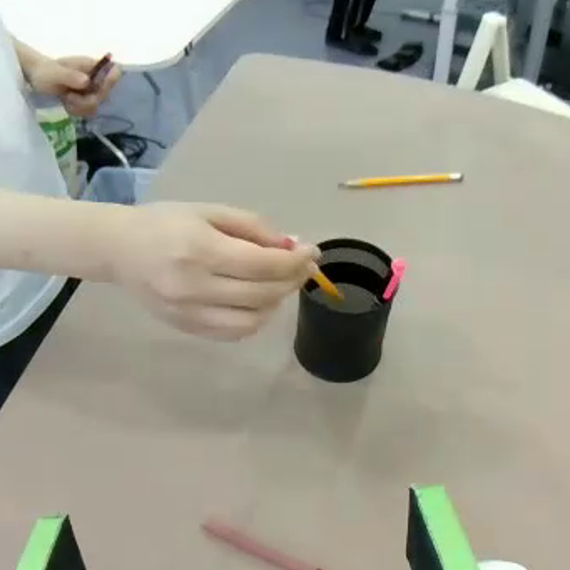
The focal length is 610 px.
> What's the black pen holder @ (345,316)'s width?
around 7.3 centimeters
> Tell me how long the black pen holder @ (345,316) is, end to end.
around 12.6 centimeters
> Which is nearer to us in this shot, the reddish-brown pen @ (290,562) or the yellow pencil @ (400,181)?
the reddish-brown pen
